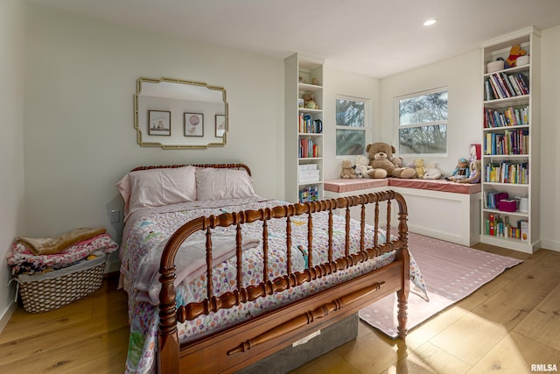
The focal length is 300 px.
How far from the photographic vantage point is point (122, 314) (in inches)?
84.7

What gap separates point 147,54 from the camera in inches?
121

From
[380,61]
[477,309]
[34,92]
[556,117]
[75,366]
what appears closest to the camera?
[75,366]

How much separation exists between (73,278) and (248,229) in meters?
1.51

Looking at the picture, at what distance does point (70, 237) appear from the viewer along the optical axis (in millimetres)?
2465

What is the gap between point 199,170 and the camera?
3176mm

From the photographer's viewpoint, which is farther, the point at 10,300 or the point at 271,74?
the point at 271,74

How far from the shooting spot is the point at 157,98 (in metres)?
3.12

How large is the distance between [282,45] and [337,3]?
3.39 ft

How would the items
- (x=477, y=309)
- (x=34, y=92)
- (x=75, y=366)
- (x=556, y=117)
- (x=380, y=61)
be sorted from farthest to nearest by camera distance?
(x=380, y=61)
(x=556, y=117)
(x=34, y=92)
(x=477, y=309)
(x=75, y=366)

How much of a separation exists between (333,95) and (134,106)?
9.52 feet

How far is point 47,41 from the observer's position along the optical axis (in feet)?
8.55

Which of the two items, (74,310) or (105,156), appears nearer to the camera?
(74,310)

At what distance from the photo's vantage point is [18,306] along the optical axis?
2252mm

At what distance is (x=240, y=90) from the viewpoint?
366 centimetres

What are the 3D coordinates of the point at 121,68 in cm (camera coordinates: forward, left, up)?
(294, 157, 117)

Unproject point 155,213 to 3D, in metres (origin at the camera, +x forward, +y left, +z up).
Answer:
(2.44, 1.03, -0.22)

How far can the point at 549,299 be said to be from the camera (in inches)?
89.3

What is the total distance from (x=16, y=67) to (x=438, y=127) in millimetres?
4925

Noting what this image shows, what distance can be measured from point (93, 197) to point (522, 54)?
4.82 meters

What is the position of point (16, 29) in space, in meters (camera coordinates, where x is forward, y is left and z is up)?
(2.29, 2.04, 1.22)

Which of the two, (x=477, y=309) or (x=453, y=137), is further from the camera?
(x=453, y=137)

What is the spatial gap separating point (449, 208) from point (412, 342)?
8.16 feet
